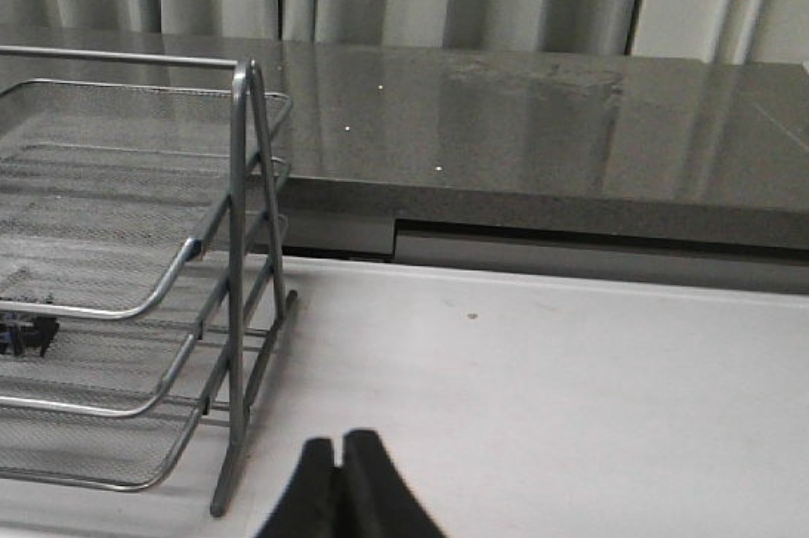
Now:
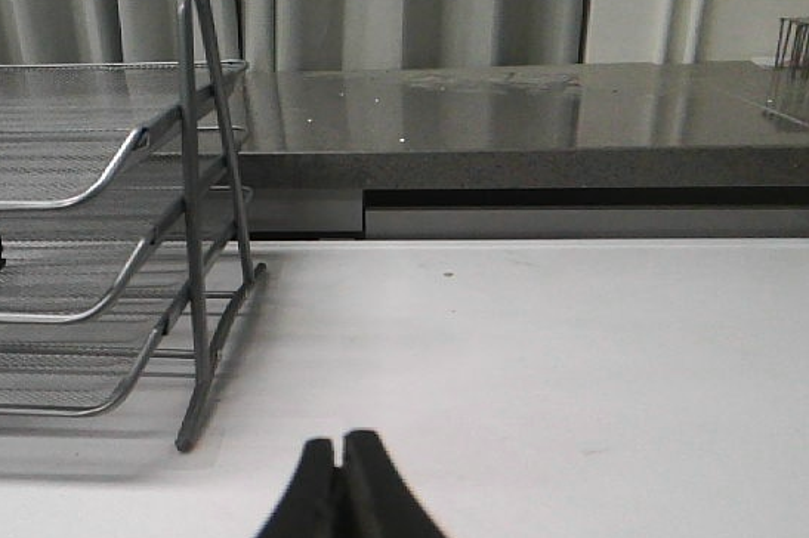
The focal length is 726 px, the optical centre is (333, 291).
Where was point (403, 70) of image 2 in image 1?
[444, 50]
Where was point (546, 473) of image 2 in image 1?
out of view
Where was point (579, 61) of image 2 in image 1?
[626, 46]
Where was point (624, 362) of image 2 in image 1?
[633, 442]
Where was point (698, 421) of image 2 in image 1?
[695, 520]
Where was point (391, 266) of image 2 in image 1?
[417, 301]
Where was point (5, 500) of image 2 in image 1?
out of view
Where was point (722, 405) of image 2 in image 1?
[720, 502]
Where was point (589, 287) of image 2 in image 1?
[608, 344]
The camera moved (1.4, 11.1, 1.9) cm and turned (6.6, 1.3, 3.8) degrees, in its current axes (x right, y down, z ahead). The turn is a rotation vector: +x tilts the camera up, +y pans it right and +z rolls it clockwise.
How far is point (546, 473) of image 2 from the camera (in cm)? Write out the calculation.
Same point in image 1: out of view, so can't triangulate
Estimated depth ≈ 41.2 cm
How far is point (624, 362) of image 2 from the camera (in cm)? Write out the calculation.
Same point in image 1: (633, 442)
Lens distortion: small
With the camera's turn undone = (633, 442) rotated by (-6.6, -1.3, -3.8) degrees = (635, 509)
Shift in y = 509 − 362 = 147 px
Pixels from centre = 509 − 291 = 218 px
Depth = (focal length × move down − pixels from centre × move ahead) ÷ shift = (726 × 11.1 − 218 × 1.9) ÷ 147 = (8058.6 − 414.2) ÷ 147 = 7644.4 ÷ 147 = 52.0 cm
